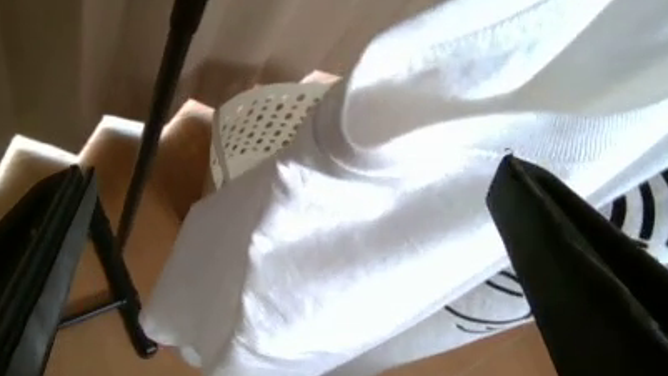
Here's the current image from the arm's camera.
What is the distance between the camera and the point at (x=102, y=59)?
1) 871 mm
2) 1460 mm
1)

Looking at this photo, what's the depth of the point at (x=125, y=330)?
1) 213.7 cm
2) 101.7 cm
2)

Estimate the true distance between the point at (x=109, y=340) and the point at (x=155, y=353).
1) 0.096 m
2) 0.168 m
1)

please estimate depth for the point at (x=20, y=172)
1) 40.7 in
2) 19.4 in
1)

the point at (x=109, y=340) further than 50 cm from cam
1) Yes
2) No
1)

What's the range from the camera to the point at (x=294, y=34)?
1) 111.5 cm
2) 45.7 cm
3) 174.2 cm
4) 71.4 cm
1)

